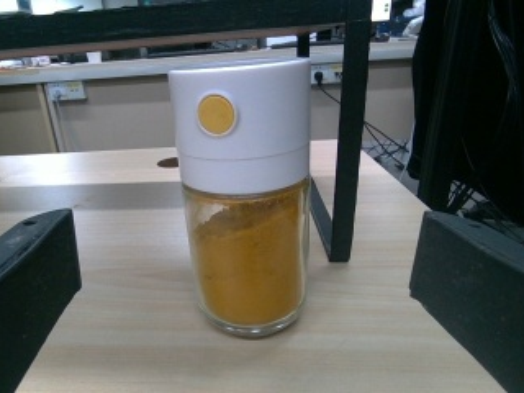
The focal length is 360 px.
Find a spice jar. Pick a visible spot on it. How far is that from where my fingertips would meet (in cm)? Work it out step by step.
Where the fingertips would meet: pixel (240, 217), depth ~ 11.2 cm
Spice jar: pixel (239, 102), depth ~ 12.2 cm
Ahead = object depth - fingertip depth = 12.2 - 11.2 = 1.0 cm
Right of the fingertips ~ 0.1 cm
Down from the fingertips ~ -3.9 cm
Total distance = sqrt(ahead**2 + right**2 + down**2) = sqrt(1.0**2 + 0.1**2 + (-3.9)**2) = 4.0 cm
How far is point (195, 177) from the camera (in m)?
0.14
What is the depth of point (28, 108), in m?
1.50
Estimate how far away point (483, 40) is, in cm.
102.8
